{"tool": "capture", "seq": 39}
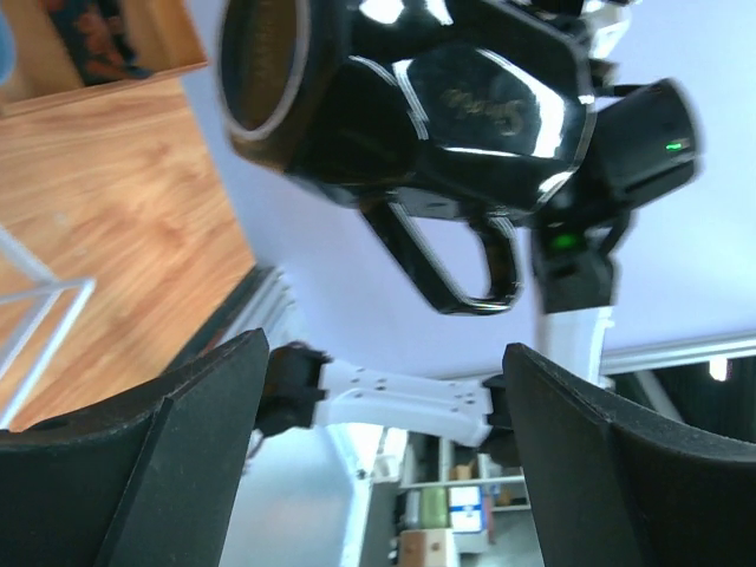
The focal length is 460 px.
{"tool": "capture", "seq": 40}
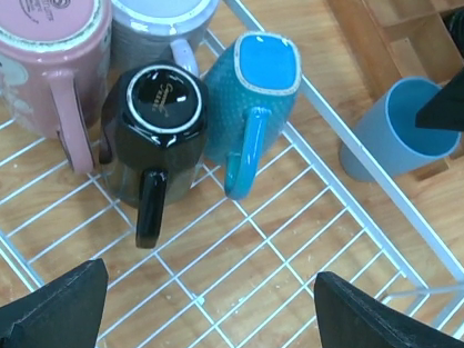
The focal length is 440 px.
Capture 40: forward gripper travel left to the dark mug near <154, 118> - 0.136 metres
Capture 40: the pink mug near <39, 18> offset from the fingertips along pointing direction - 0.175 metres
